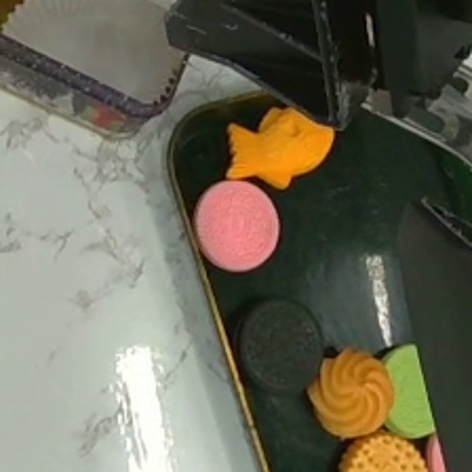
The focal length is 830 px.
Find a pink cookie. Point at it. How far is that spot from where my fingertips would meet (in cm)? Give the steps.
Where the fingertips would meet: pixel (161, 228), depth ≈ 14.9 cm
Pink cookie: pixel (234, 215), depth ≈ 40.5 cm
Forward = object depth - fingertip depth = 40.5 - 14.9 = 25.6 cm
Right of the fingertips ≈ 3.3 cm
Down from the fingertips ≈ 2.6 cm
Straight-line distance = sqrt(forward^2 + right^2 + down^2) = sqrt(25.6^2 + 3.3^2 + 2.6^2) = 25.9 cm
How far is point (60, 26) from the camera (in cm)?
39.2
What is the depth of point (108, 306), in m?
0.385
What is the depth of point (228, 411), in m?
0.391
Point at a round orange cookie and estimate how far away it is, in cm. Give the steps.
Position in the image: (352, 397)
Edge pixels: (335, 359), (371, 432)
Apparent span = sqrt((371 - 335)^2 + (432 - 359)^2) = 81 px
True span ≈ 3.8 cm
Distance from the camera = focal length * true span / apparent span = 830 * 3.8 / 81 = 38.9 cm
